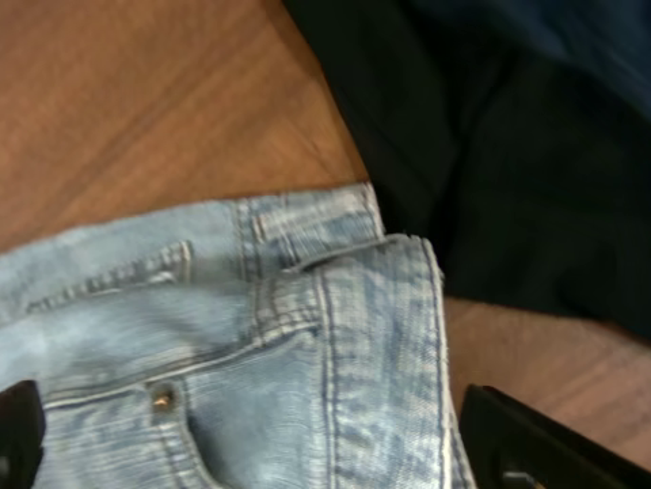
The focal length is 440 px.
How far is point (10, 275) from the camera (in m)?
0.258
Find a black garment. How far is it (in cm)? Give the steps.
Pixel: (526, 171)
Edges: (450, 294), (537, 56)
Apparent span = √((537 − 450)² + (294 − 56)²) = 253 px
True span ≈ 9.9 cm
Distance from the camera = focal length × true span ÷ apparent span = 440 × 9.9 ÷ 253 = 17.2 cm
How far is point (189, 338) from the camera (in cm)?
15.4
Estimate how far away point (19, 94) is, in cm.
27.6
